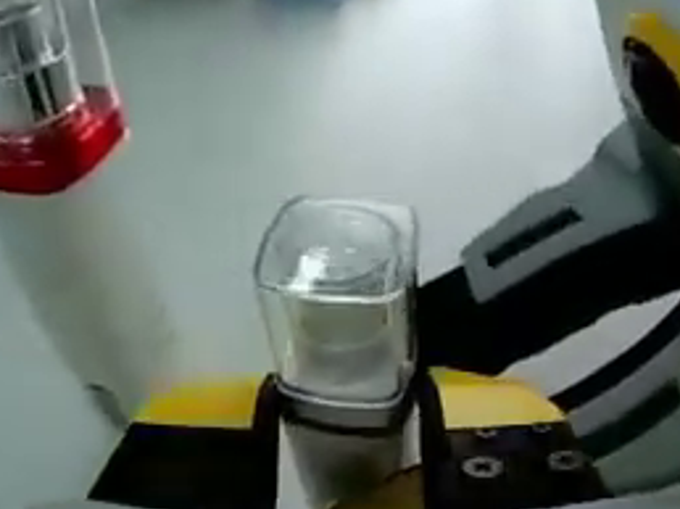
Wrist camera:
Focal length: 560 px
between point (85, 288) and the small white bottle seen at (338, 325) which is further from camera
point (85, 288)
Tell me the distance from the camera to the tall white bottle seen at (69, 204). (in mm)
123
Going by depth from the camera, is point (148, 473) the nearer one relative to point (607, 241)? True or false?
True.
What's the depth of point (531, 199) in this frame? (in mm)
147
